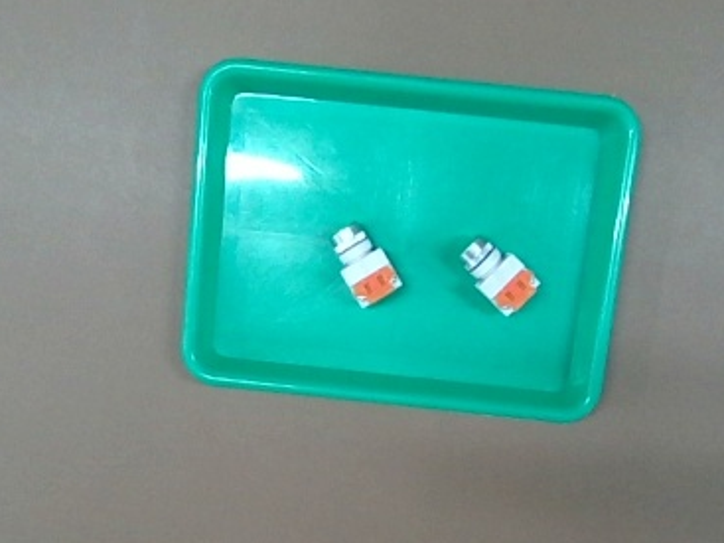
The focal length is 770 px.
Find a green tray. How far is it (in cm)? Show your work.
Location: (306, 303)
Opposite edges: (193, 218), (622, 263)
Size in pixels = √((622 − 193)² + (263 − 218)²) = 431 px
Real size ≈ 33.8 cm
Depth = focal length × real size ÷ size in pixels = 770 × 33.8 ÷ 431 = 60.4 cm
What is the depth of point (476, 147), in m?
0.606
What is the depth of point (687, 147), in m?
0.603
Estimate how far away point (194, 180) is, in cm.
59.6
